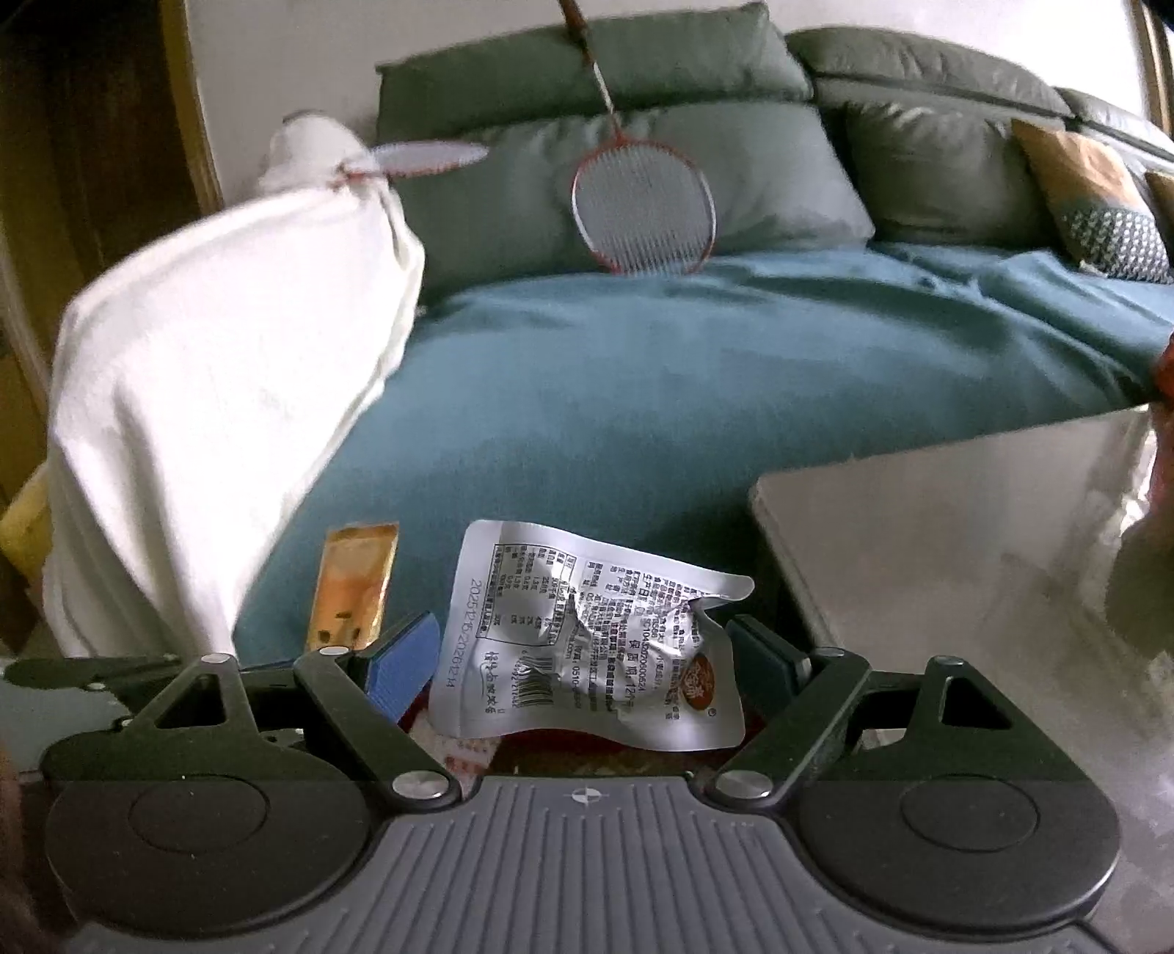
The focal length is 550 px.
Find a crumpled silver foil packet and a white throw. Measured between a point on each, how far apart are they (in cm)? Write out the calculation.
Crumpled silver foil packet: at (588, 622), depth ≈ 13.2 cm
White throw: at (220, 383), depth ≈ 31.1 cm
Difference in the image plane ≈ 27.5 cm
Depth difference = 31.1 - 13.2 = 17.9 cm
Total distance = √(difference in the image plane² + depth difference²) = √(27.5² + 17.9²) = 32.8 cm
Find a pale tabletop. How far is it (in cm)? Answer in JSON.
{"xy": [954, 572], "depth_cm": 21.2}
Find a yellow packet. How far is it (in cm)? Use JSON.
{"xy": [354, 580], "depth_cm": 22.4}
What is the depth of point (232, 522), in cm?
31.9
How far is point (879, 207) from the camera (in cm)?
77.4
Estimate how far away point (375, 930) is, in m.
0.033
